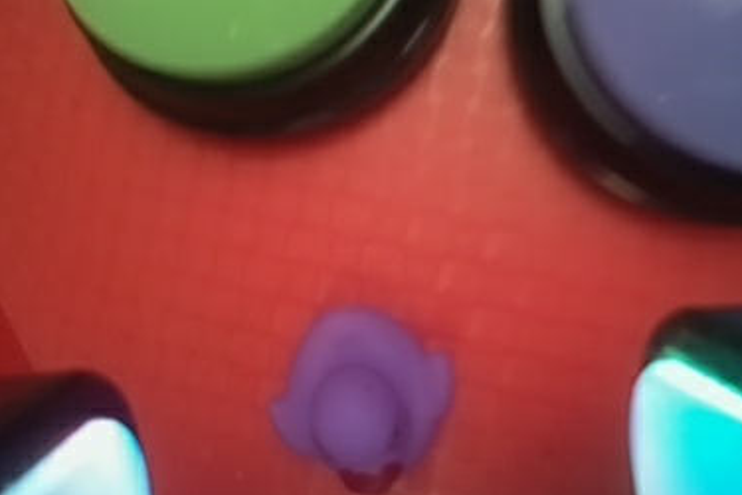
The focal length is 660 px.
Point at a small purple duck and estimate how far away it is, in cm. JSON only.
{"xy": [361, 402], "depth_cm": 11.7}
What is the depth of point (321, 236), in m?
0.141
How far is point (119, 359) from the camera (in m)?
0.144
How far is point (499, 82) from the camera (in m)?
0.139
